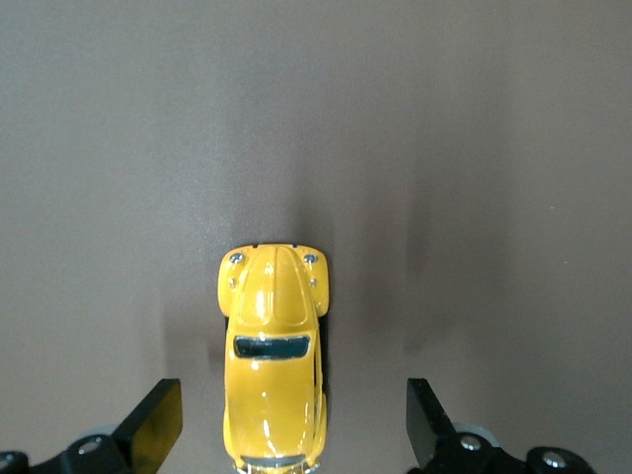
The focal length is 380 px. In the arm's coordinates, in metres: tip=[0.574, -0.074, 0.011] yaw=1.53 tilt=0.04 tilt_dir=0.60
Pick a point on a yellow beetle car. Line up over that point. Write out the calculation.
Yellow beetle car: at (272, 360)
Spot straight below the gripper: (295, 386)
Offset right in the picture ≈ -0.009 m
Offset up in the picture ≈ 0.018 m
Picture right, in the arm's axes = (cos(yaw), sin(yaw)) = (cos(1.53), sin(1.53)) = (0.041, 0.999)
Picture up, in the arm's axes = (-sin(yaw), cos(yaw)) = (-0.999, 0.041)
Move = offset right * picture right + offset up * picture up = -0.009 * (0.041, 0.999) + 0.018 * (-0.999, 0.041) = (-0.018, -0.008) m
New position = tip + move = (0.574, -0.074) + (-0.018, -0.008) = (0.556, -0.082) m
Distance to move = sqrt((-0.018)^2 + (-0.008)^2) = 0.01970 m
Already lined up (within 0.02 m)? 0.01970 < 0.02, so yes
